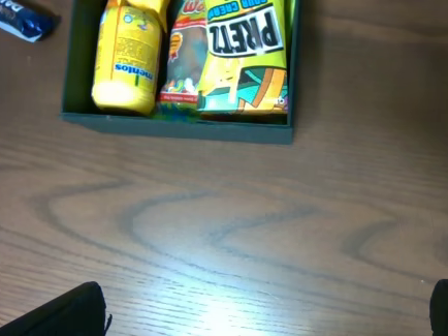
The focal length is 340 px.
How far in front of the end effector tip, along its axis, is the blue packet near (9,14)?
0.316 m

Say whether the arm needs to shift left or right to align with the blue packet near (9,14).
left

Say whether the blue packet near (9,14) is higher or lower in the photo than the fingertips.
higher

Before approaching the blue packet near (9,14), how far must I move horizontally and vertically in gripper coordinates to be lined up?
left 0.267 m; up 0.088 m

